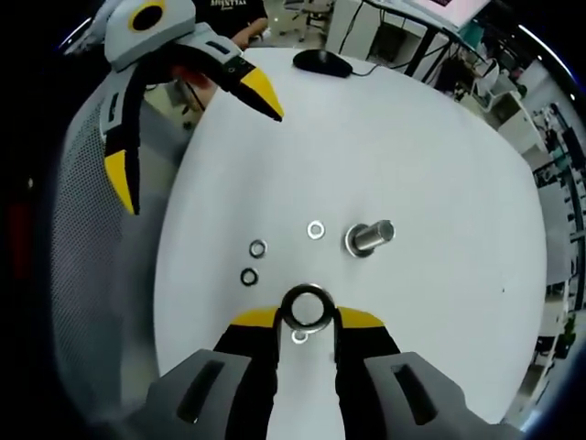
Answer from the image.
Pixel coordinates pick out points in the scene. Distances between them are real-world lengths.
The Euclidean distance from the spot at pixel column 395, row 240 to the spot at pixel column 369, row 177 measures 8.3 cm.
Measured in 3D, the distance from the spot at pixel column 325, row 184 to the spot at pixel column 391, row 77 is 32.6 cm.
Measured from the camera, the spot at pixel column 368, row 274 is 19.8 cm away.
